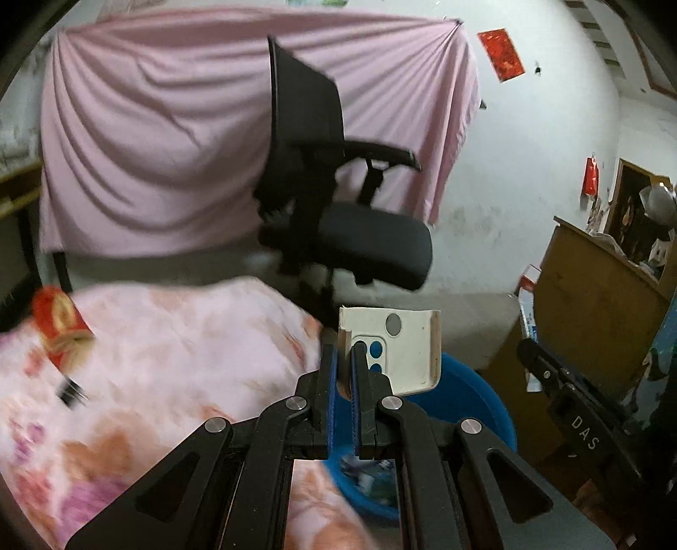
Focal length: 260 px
(1) What is the depth value of point (227, 362)?
A: 20.0 cm
B: 11.2 cm
Solution: A
(2) How far away does point (486, 325) sit from the point where this was shot?
A: 136.1 cm
B: 222.3 cm
C: 362.9 cm
Solution: A
(3) Say how much deeper point (177, 96) sits than point (271, 448).
A: 52.7 cm
B: 104.9 cm
Solution: A
(4) whether point (327, 227) is farther from the viewer than point (174, 133)
A: Yes
B: No
Solution: B
